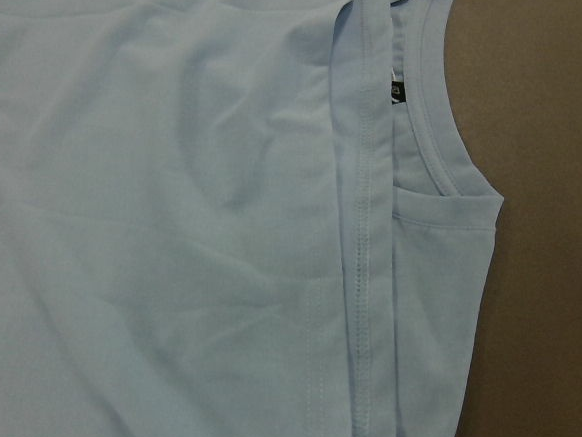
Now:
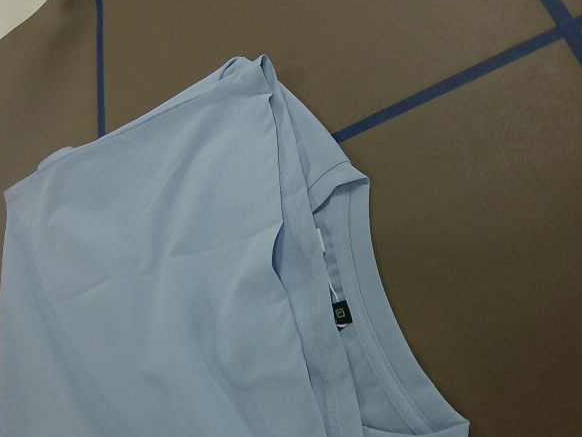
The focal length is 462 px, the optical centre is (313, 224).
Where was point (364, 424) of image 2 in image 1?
[395, 184]
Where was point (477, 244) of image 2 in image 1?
[547, 67]
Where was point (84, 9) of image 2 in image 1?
out of view
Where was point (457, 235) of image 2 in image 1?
[530, 56]
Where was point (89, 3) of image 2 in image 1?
out of view
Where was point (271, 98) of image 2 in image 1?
out of view
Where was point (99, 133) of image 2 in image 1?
out of view
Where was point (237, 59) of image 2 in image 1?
out of view
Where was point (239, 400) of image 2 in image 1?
[261, 141]
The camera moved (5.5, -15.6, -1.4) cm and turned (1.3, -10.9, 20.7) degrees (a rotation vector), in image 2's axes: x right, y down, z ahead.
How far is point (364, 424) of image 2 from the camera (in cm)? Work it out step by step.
In image 1: (395, 184)
Lens distortion: small
With the camera's turn undone = (395, 184) rotated by (-1.3, 10.9, -20.7) degrees = (469, 149)
Shift in y = 149 − 424 = -275 px
Pixels from centre = 149 − 224 = -75 px
Depth = (focal length × move down − pixels from centre × move ahead) ÷ shift = (462 × (-15.6) − (-75) × (-1.4)) ÷ (-275) = (-7207.2 − 105) ÷ (-275) = -7312.2 ÷ (-275) = 26.6 cm
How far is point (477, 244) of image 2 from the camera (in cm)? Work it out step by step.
In image 1: (547, 67)
Lens distortion: small
With the camera's turn undone = (547, 67) rotated by (-1.3, 10.9, -20.7) degrees = (585, -34)
Shift in y = -34 − 244 = -278 px
Pixels from centre = -34 − 224 = -258 px
Depth = (focal length × move down − pixels from centre × move ahead) ÷ shift = (462 × (-15.6) − (-258) × (-1.4)) ÷ (-278) = (-7207.2 − 361.2) ÷ (-278) = -7568.4 ÷ (-278) = 27.2 cm
